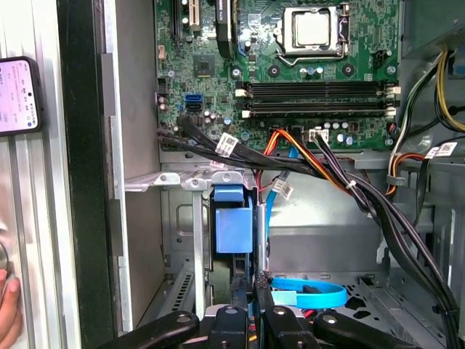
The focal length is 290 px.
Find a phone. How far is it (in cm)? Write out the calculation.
Pixel: (22, 109)
Edges: (21, 57), (21, 133)
Apparent size = 133 - 57 = 76 px
Physical size ≈ 8.0 cm
Distance from the camera = focal length × physical size / apparent size = 290 × 8.0 / 76 = 30.5 cm
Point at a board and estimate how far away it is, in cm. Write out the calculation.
Pixel: (373, 17)
Edges: (158, 74), (396, 74)
Apparent size = 396 - 158 = 238 px
Physical size ≈ 24.2 cm
Distance from the camera = focal length × physical size / apparent size = 290 × 24.2 / 238 = 29.5 cm
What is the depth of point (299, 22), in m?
0.283
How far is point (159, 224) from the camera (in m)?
0.311
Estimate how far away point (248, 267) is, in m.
0.174
